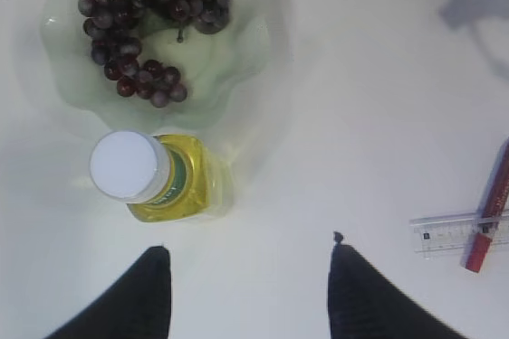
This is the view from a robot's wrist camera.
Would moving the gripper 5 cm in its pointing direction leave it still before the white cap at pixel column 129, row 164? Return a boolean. true
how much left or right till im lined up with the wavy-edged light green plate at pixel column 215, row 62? 3.1 cm left
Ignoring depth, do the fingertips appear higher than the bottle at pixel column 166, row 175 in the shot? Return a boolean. false
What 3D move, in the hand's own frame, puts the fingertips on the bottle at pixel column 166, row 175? 4.6 cm left, 2.6 cm down, 13.3 cm forward
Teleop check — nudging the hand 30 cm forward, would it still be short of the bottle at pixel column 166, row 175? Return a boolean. false
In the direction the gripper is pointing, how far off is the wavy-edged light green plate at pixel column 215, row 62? 36.5 cm
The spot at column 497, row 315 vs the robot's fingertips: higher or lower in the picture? lower
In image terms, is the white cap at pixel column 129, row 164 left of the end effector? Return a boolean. true
